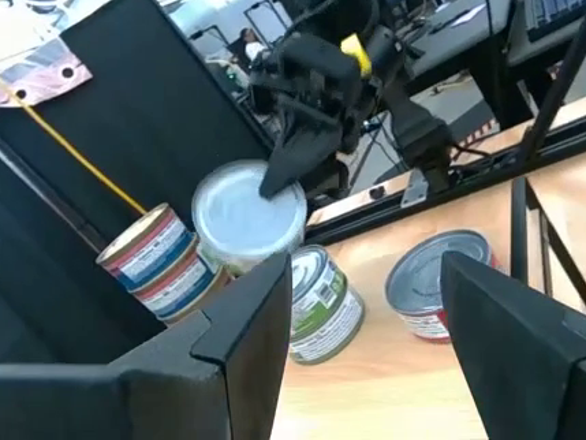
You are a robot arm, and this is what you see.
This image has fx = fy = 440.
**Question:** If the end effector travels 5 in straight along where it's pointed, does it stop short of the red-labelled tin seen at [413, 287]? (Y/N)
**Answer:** Y.

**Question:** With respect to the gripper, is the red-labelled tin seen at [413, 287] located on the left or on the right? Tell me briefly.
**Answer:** Right!

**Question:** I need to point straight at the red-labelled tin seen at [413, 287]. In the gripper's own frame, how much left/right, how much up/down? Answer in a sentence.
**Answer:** It's 2.4 in to the right and 4.9 in down in the gripper's frame.

